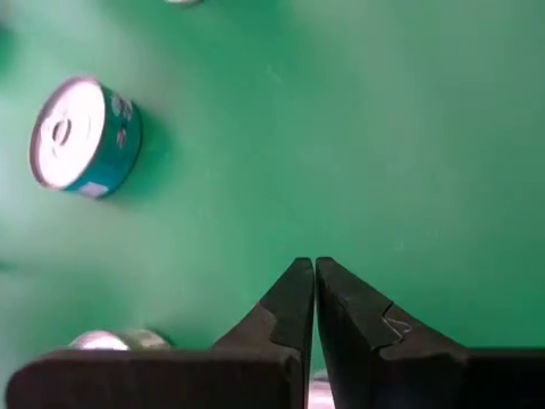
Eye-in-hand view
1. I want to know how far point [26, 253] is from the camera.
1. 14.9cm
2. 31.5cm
2
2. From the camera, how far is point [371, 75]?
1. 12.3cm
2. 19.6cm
2
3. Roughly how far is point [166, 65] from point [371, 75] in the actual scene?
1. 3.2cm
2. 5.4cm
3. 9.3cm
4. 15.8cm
4
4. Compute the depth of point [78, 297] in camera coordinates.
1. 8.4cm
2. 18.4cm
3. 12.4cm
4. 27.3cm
4
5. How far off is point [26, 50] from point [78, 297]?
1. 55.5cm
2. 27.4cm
2
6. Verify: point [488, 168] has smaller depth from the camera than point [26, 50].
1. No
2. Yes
2
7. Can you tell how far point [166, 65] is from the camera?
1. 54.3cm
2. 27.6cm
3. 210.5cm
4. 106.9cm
2
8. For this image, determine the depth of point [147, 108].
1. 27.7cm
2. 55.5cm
1
